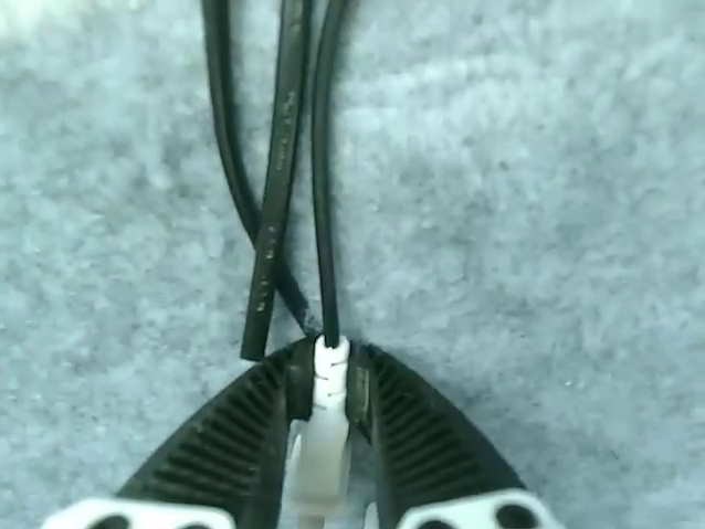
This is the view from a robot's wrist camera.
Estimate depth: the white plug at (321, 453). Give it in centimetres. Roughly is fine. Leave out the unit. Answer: 11
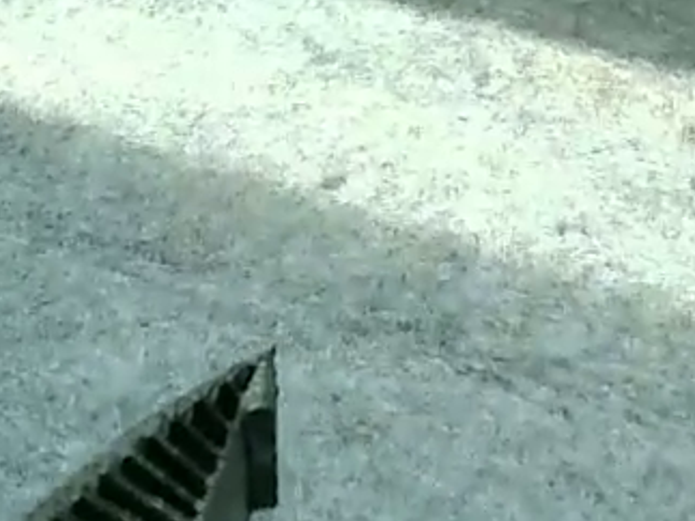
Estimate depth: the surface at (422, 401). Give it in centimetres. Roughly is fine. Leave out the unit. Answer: 22
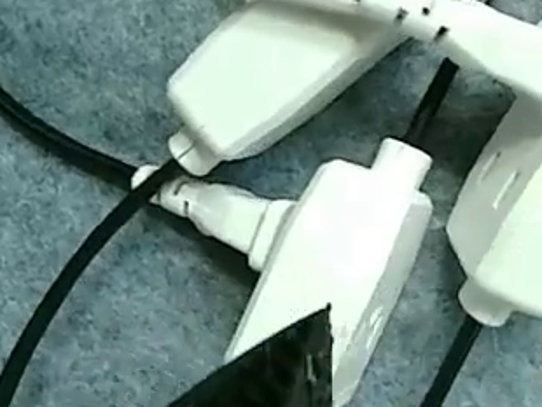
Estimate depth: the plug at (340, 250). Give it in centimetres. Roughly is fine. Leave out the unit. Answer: 13
